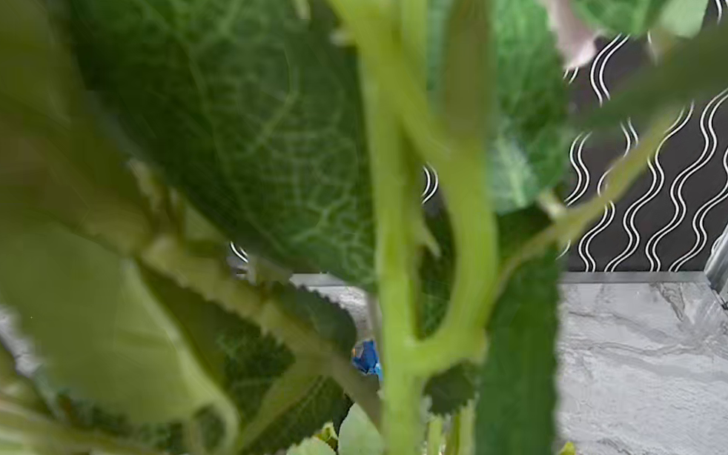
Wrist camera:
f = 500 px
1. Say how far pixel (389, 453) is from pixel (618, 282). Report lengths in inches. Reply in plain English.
Looks like 22.2 inches.
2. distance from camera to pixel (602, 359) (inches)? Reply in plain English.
18.9 inches, roughly.
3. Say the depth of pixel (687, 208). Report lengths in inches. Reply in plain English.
Roughly 21.3 inches from the viewpoint.
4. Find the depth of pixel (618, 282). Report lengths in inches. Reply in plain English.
I'd say 22.0 inches.
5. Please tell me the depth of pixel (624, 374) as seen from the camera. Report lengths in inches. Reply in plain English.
Looks like 18.4 inches.
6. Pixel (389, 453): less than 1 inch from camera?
no
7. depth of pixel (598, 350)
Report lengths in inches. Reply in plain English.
It's about 19.2 inches away.
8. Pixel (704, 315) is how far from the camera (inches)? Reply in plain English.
Looks like 20.4 inches.
